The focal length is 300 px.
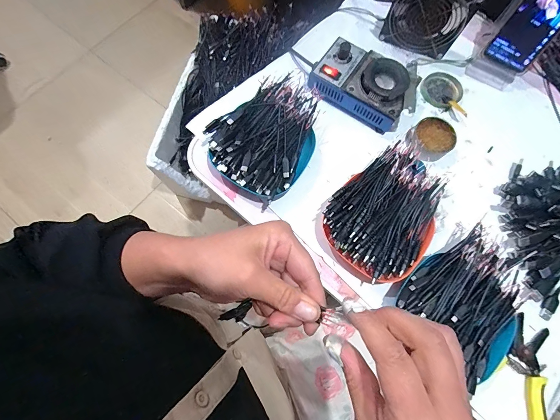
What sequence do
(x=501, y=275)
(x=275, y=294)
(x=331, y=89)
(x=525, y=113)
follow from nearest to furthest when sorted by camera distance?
(x=275, y=294)
(x=501, y=275)
(x=331, y=89)
(x=525, y=113)

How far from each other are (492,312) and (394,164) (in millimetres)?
221

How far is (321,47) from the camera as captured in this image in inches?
20.80

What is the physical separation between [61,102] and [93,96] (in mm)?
107

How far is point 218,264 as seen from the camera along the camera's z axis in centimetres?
21.4

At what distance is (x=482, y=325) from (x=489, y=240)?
10.6 centimetres

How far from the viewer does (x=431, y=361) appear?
0.553 feet

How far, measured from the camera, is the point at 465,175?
0.459m

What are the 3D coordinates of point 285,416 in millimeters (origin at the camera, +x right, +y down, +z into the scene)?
(7, 237, 339)

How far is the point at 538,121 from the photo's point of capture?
493 millimetres

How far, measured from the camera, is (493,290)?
1.217 ft

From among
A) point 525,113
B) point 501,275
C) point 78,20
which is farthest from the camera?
point 78,20

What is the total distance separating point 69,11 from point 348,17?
1.108 meters

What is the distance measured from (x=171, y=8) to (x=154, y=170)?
832 millimetres

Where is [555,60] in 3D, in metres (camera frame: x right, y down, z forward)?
(0.483, -0.261, 0.518)

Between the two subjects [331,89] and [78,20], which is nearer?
[331,89]

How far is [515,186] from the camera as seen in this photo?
430mm

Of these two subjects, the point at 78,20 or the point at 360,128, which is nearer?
the point at 360,128

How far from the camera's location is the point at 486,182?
45.9 cm

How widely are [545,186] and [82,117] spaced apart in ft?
4.310

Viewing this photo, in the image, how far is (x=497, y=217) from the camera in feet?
1.454

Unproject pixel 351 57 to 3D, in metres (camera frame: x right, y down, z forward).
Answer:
(0.113, -0.240, 0.464)

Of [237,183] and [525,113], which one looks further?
[525,113]
